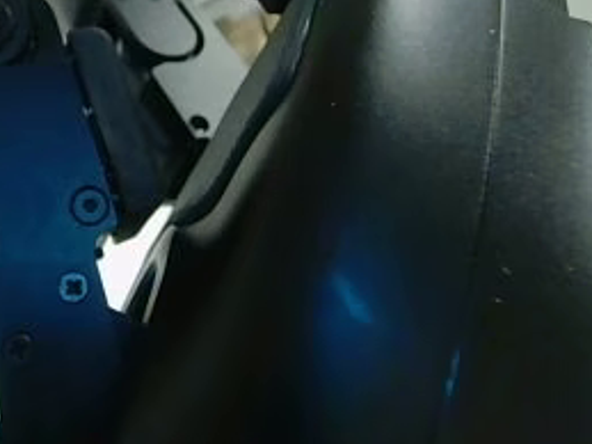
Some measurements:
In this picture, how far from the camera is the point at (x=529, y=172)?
6.8 cm or so.

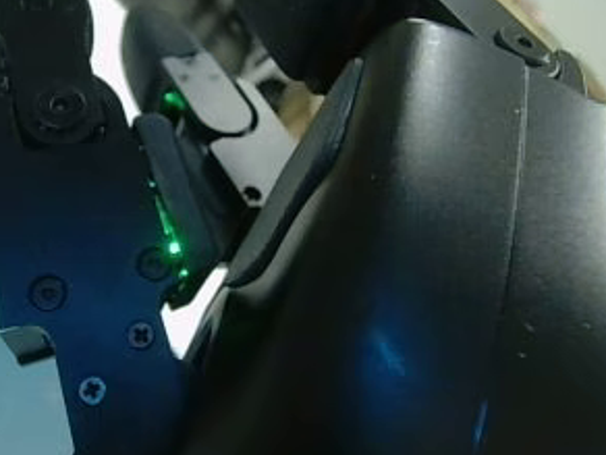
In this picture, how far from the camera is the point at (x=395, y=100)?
6.9 cm or so.

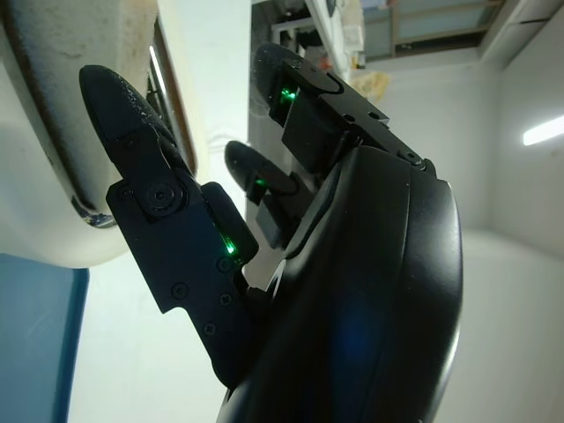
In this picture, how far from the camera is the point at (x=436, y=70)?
412.9 cm or so.

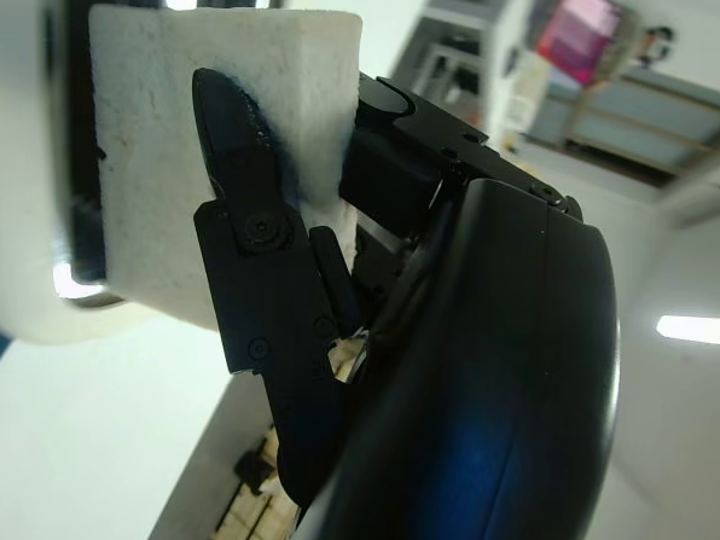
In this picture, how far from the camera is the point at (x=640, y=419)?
338.0 cm or so.

